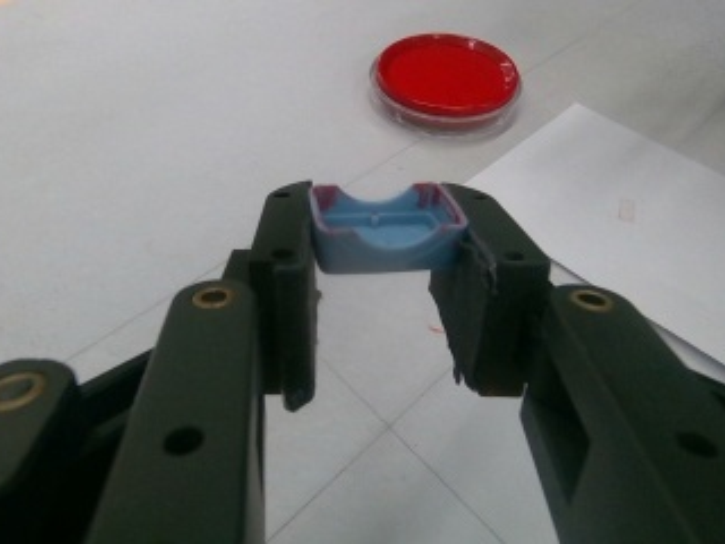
(1) How far is the shallow blue cap near (384, 227) away from the spot at (345, 517) (inches)?
Solution: 4.0
(2) If you measured straight from the spot at (386, 177) to the spot at (66, 173) with a ruler, what would you get (inches)?
Solution: 5.9
(3) Distance of the spot at (424, 141) from the lens (inches)?
Solution: 9.8
(4) I want to know how far the shallow blue cap near (384, 227) is from the camera. Report lengths in inches.
Solution: 3.0
(5) Is the spot at (345, 517) more in the foreground than the spot at (132, 350)? Answer yes or no.
Solution: yes
